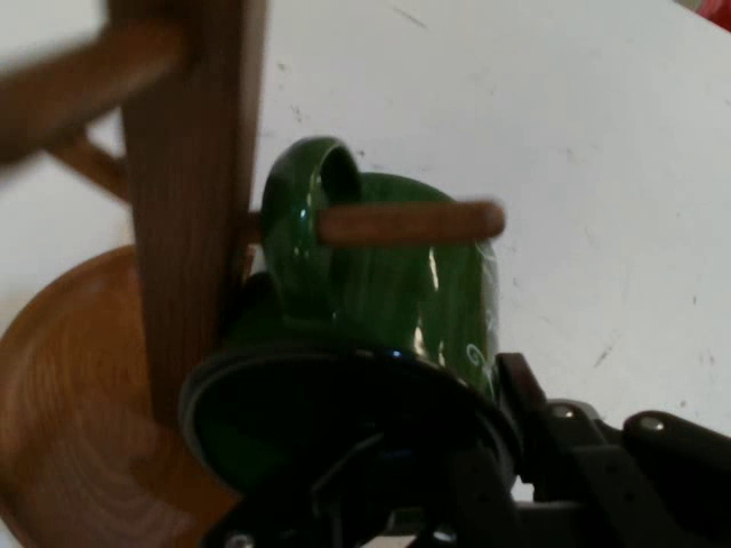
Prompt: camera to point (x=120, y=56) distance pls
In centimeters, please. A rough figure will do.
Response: 9 cm.

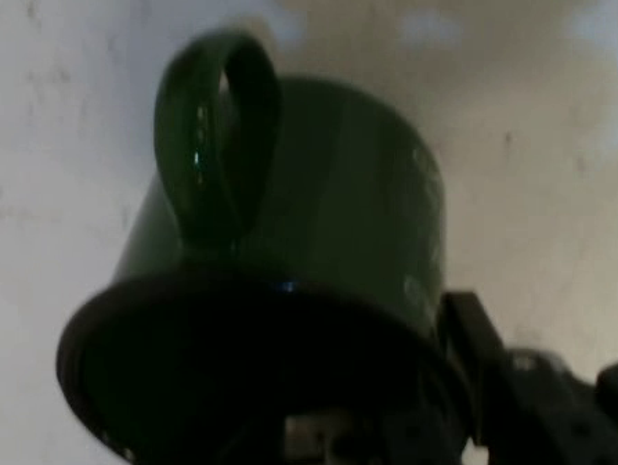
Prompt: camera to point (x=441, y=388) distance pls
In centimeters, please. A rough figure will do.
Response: 15 cm.

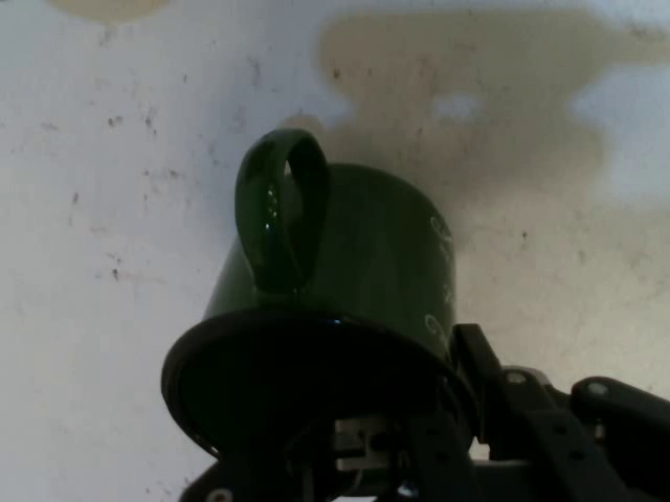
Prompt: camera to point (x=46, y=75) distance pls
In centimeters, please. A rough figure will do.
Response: 26 cm.

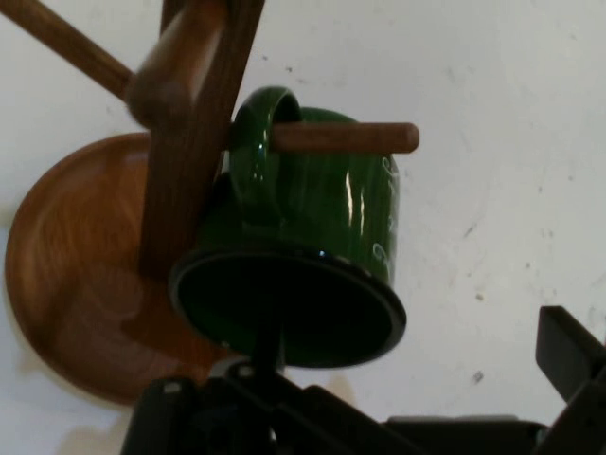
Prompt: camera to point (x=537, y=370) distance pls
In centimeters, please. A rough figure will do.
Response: 34 cm.

